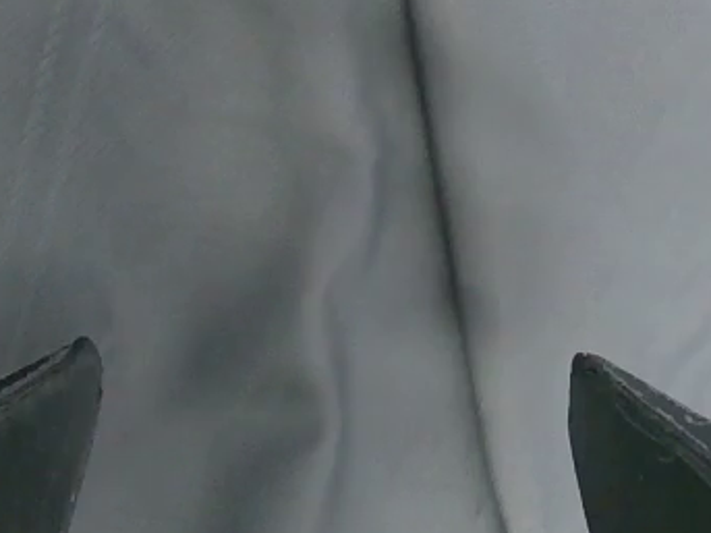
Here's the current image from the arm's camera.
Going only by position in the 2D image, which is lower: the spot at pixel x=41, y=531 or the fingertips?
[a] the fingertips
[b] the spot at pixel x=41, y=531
[b] the spot at pixel x=41, y=531

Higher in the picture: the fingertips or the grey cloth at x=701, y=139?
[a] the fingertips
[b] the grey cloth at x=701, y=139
[b] the grey cloth at x=701, y=139

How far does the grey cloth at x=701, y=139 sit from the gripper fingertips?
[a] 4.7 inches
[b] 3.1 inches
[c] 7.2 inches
[a] 4.7 inches

